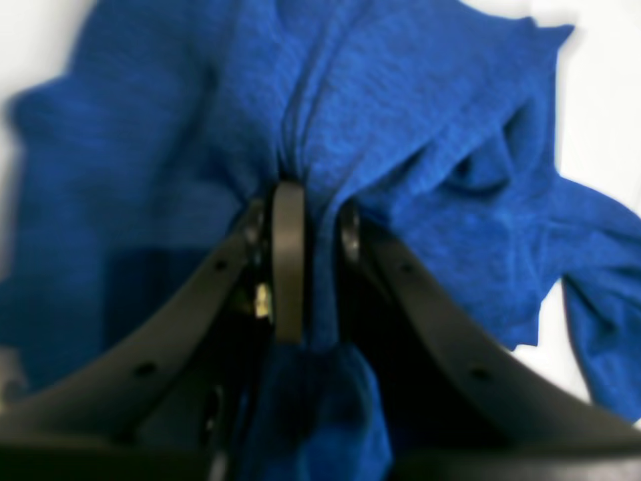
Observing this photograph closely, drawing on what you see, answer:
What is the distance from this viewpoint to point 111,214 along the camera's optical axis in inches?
4.95

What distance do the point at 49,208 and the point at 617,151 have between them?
26.6 cm

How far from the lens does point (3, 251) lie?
13.7 centimetres

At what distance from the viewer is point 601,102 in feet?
0.642

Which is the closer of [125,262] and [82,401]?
[82,401]

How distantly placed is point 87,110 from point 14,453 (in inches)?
4.77

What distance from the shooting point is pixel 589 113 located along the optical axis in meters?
0.194

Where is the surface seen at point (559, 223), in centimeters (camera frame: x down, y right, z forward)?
(-0.8, 10.6, 16.5)

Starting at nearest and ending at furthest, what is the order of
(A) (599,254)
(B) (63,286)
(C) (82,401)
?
(C) (82,401) < (B) (63,286) < (A) (599,254)

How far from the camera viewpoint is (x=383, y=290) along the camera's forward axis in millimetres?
79

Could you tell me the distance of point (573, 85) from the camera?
19.1 centimetres

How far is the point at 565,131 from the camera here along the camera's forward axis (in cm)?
19.1

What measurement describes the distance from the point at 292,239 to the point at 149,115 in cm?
7.5

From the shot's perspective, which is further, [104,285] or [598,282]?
[598,282]

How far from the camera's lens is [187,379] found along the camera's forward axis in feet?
0.191

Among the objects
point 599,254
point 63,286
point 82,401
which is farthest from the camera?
point 599,254

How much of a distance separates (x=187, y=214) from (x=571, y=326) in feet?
0.612

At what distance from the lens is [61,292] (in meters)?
0.122

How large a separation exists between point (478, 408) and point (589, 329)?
0.562 ft

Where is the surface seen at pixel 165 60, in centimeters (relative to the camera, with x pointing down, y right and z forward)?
(-6.4, -5.5, 12.8)

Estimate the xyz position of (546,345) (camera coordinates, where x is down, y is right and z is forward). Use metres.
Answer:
(0.051, 0.110, 0.181)

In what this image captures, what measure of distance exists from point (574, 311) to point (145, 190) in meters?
0.200

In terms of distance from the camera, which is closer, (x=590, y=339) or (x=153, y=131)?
(x=153, y=131)
